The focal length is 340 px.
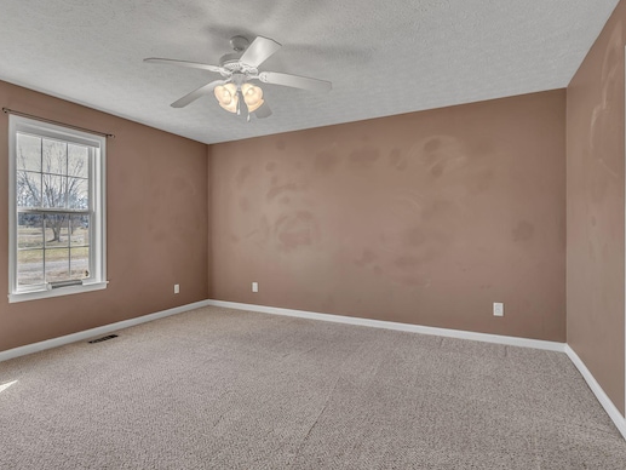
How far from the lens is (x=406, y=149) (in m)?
3.93

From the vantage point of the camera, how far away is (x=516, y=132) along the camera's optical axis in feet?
11.4

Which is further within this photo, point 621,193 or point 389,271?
point 389,271

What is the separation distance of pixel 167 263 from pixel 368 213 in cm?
275

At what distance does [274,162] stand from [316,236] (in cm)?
120

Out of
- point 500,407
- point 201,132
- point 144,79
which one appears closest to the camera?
point 500,407

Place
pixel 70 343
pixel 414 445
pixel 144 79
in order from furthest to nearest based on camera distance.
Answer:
1. pixel 70 343
2. pixel 144 79
3. pixel 414 445

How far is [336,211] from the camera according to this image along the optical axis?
4.34 metres

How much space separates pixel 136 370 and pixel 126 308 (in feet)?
4.90

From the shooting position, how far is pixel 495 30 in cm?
231

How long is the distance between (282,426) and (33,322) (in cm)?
276

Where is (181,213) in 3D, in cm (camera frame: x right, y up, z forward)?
(-187, 30, 474)

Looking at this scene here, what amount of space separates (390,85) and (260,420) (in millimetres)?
2925

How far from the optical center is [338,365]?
9.71 feet

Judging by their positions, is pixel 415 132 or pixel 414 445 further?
pixel 415 132

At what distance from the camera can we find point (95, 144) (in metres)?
3.68

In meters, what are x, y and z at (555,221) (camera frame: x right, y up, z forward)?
(2.29, 0.14, 3.36)

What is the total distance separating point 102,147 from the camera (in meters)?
3.72

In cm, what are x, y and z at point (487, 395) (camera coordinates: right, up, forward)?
(121, -111, 246)

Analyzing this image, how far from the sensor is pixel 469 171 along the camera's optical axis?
3660 mm

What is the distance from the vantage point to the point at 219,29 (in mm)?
2175

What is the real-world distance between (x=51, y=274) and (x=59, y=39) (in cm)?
225
